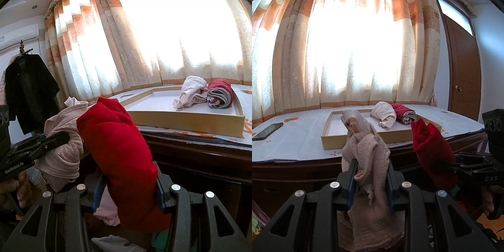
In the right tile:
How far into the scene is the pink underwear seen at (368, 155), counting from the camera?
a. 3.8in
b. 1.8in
a. 3.8in
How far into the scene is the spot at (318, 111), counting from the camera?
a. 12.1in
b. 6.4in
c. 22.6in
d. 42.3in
c. 22.6in
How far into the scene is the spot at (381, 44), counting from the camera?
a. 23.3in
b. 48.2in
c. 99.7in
a. 23.3in
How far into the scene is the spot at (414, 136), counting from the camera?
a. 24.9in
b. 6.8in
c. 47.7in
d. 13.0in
b. 6.8in
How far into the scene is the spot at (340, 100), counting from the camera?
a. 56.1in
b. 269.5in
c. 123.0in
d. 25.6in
d. 25.6in
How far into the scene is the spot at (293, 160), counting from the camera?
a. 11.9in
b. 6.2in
b. 6.2in
